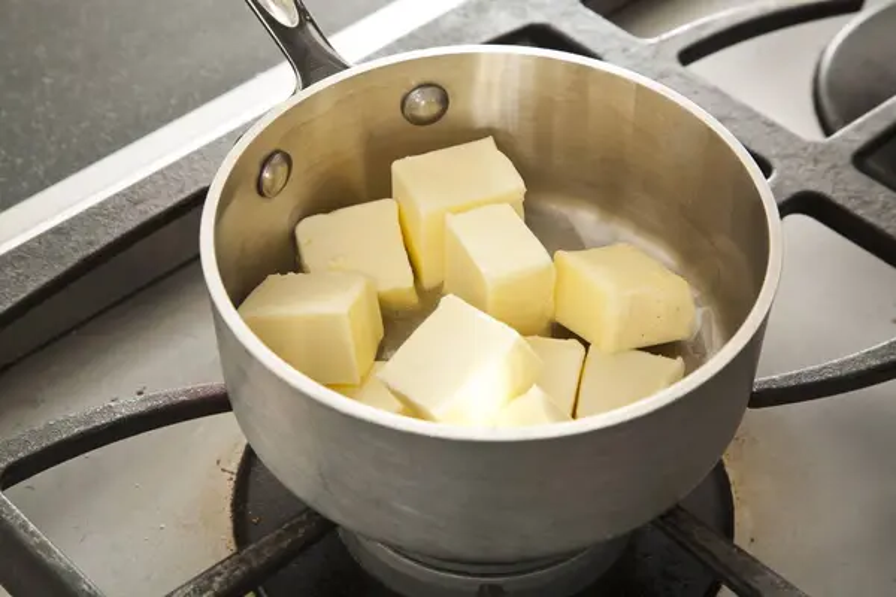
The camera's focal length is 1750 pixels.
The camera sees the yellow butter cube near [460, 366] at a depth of 18.1 in.
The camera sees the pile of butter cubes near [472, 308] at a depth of 18.8 in.
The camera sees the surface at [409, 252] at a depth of 21.7 in.
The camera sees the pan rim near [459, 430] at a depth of 15.8 in.
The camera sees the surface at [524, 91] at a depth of 21.2 in.
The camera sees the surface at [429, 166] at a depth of 21.1 in.
